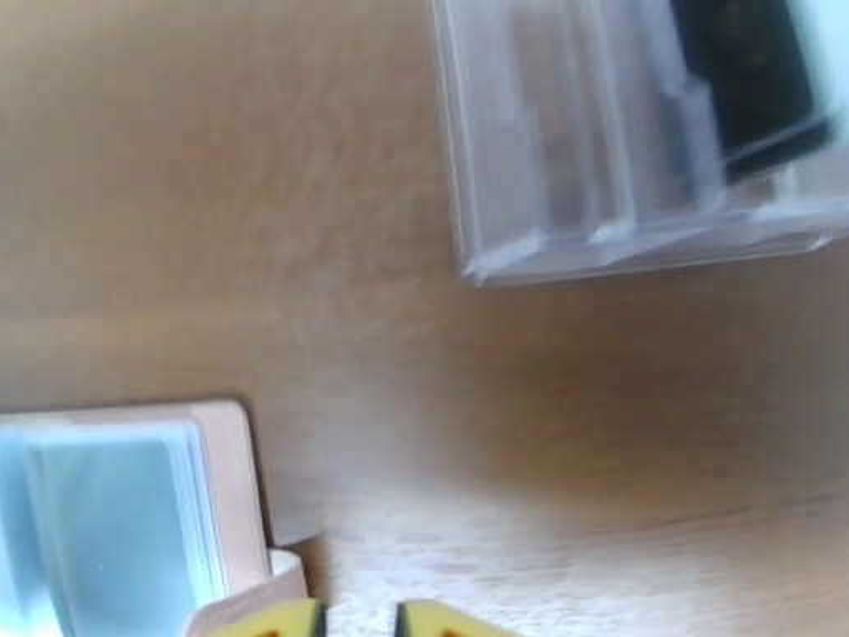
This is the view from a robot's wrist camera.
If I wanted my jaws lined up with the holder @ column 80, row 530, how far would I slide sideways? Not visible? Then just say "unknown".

8.8cm to the left.

